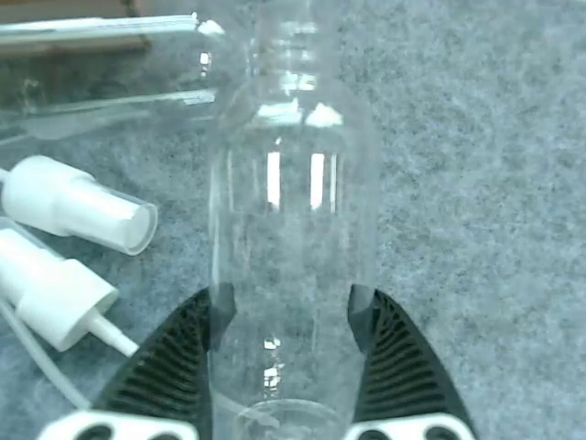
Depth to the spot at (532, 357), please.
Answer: 14.0 centimetres.
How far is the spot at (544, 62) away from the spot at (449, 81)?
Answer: 4.2 centimetres.
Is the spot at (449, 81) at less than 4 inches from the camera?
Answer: No.
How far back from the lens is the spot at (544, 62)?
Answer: 17.0 centimetres.
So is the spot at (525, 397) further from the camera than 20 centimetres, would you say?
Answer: No.
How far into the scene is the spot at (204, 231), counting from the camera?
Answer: 14.3 centimetres.
